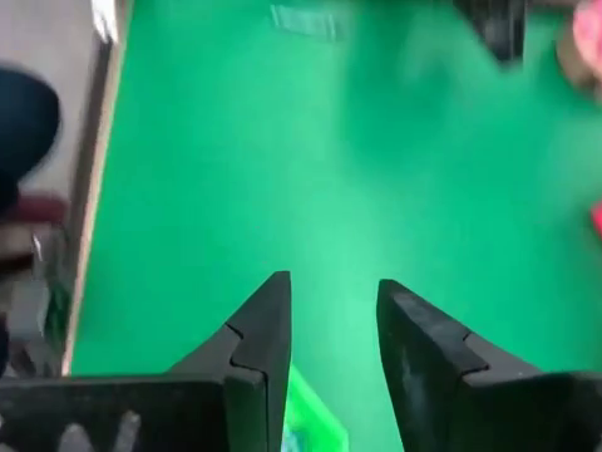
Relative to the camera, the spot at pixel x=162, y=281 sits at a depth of 394 mm.
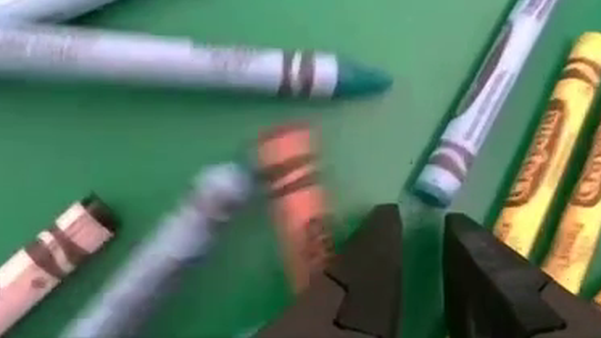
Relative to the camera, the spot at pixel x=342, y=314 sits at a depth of 65 mm.
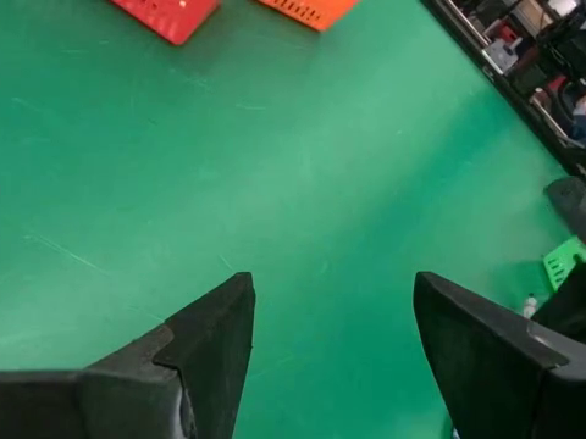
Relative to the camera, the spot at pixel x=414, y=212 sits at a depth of 315 mm.
